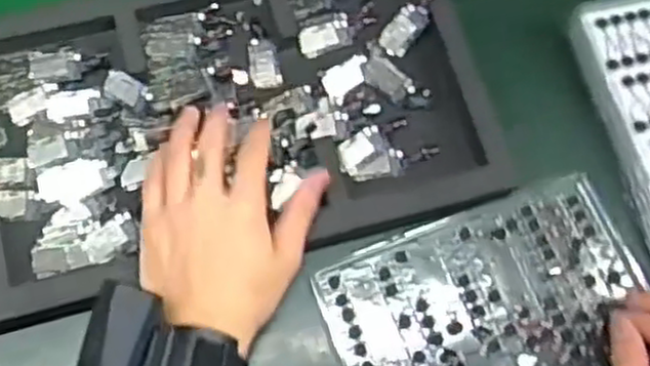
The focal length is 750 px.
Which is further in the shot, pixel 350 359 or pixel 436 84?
pixel 436 84

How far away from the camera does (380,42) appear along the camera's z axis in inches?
23.12

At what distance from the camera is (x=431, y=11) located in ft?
1.872

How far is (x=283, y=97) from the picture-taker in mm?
550

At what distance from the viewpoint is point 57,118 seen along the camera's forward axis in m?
0.540

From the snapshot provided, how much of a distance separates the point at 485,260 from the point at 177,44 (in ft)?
0.912

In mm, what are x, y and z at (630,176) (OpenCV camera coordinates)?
(223, -5, 571)

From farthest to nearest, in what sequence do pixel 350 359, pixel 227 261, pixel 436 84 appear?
pixel 436 84 > pixel 350 359 > pixel 227 261

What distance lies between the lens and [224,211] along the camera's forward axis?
482mm

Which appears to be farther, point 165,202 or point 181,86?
point 181,86

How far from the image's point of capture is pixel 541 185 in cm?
57.9

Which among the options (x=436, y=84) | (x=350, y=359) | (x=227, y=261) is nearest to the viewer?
(x=227, y=261)

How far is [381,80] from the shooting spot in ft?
1.867

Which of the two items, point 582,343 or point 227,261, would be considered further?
point 582,343

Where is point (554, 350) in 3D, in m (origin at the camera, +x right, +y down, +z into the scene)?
(0.157, 0.114, 0.542)

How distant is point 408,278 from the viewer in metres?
0.544

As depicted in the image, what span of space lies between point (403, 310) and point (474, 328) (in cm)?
5.0

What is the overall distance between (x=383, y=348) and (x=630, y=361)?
15.7 cm

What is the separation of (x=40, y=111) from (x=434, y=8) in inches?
12.00

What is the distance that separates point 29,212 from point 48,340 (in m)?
0.088

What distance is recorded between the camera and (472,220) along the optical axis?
0.556 metres

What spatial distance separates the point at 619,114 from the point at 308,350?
0.936ft

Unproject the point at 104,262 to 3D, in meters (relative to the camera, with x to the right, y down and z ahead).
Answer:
(-0.150, 0.054, 0.508)
